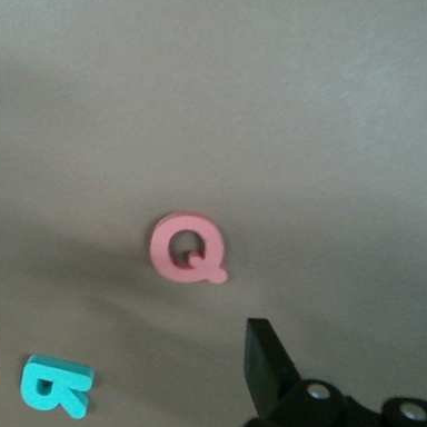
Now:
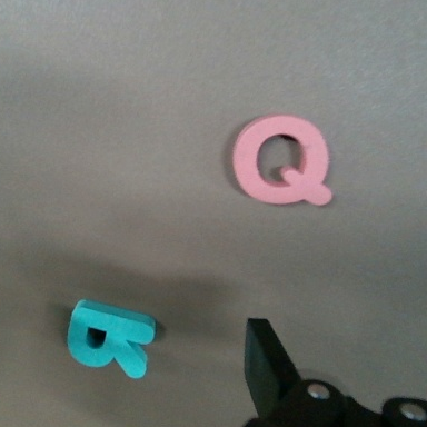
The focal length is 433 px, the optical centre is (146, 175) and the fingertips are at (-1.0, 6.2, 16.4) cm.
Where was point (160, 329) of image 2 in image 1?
[97, 378]
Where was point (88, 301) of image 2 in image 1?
[38, 357]
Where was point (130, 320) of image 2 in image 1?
[73, 372]
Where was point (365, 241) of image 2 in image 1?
[254, 310]
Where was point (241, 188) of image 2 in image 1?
[157, 270]
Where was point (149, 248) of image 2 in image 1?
[87, 314]
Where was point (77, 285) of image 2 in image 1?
[29, 343]
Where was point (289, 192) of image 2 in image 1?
[194, 274]
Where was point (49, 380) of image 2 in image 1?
[6, 421]
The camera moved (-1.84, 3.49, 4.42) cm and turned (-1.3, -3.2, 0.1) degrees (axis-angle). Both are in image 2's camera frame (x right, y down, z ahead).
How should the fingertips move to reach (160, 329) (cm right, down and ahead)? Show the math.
Same point in image 1: (97, 378)
Lens distortion: small
With the camera's turn undone = (97, 378) rotated by (1.3, 3.2, -0.1) degrees = (122, 365)
Parallax in x = 122 - 160 = -38 px
Pixels from centre = 122 - 146 = -24 px
Depth = (focal length × move right - pixels from centre × move ahead) / parallax = (433 × (-1.84) - (-24) × 4.42) / (-38) = (-796.72 - (-106.08)) / (-38) = -690.64 / (-38) = 18.2 cm
Right of the camera = (x - centre x) × depth / focal length = (160 - 146) × 18.2 / 433 = 0.6 cm
Down from the camera = (y - centre y) × depth / focal length = (329 - 175) × 18.2 / 433 = 6.5 cm
From the fingertips = (right, down, depth) - fingertips = (0.6, 6.5, 18.2) - (-1.0, 6.2, 16.4) = (1.6, 0.3, 1.8) cm
Between the fingers? no
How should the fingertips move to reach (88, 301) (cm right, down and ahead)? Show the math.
Same point in image 1: (38, 357)
Lens distortion: small
With the camera's turn undone = (38, 357) rotated by (1.3, 3.2, -0.1) degrees = (65, 344)
Parallax in y = 344 - 301 = 43 px
Pixels from centre = 344 - 175 = 169 px
Depth = (focal length × move down - pixels from centre × move ahead) / parallax = (433 × 3.49 - 169 × 4.42) / 43 = (1511.17 - 746.98) / 43 = 764.19 / 43 = 17.8 cm
Right of the camera = (x - centre x) × depth / focal length = (88 - 146) × 17.8 / 433 = -2.4 cm
Down from the camera = (y - centre y) × depth / focal length = (301 - 175) × 17.8 / 433 = 5.2 cm
From the fingertips = (right, down, depth) - fingertips = (-2.4, 5.2, 17.8) - (-1.0, 6.2, 16.4) = (-1.4, -1.0, 1.4) cm
Between the fingers? maybe
